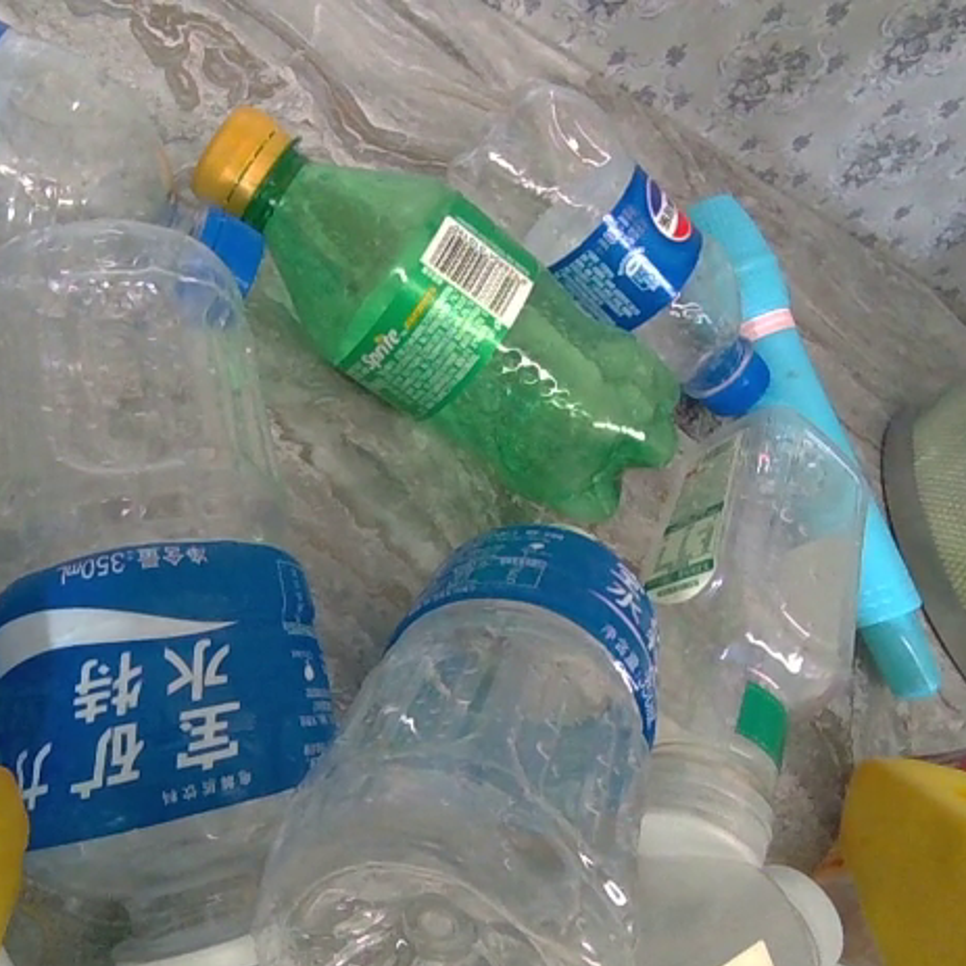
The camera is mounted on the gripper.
How much is the width of the green bottle at (418, 297)?
~0.059 metres
How much length does the green bottle at (418, 297) have?
~0.155 metres
distance from camera to the yellow cap at (251, 140)?
~0.219 metres
What's the camera's distance to the green bottle at (418, 297)?
~0.220 metres
Find the distance between the blue label at (159, 679) and the camera.
~0.135 metres
